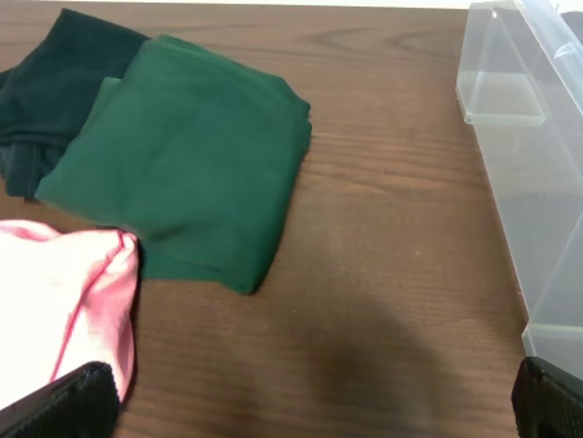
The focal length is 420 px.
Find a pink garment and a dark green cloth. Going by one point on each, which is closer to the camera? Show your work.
Pink garment: at (10, 291), depth ≈ 20.1 cm
Dark green cloth: at (177, 169), depth ≈ 23.8 cm
Compare the depths: 20.1 < 23.8
Closer: pink garment
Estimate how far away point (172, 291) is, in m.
0.257
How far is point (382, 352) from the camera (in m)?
0.230
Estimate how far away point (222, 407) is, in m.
0.212
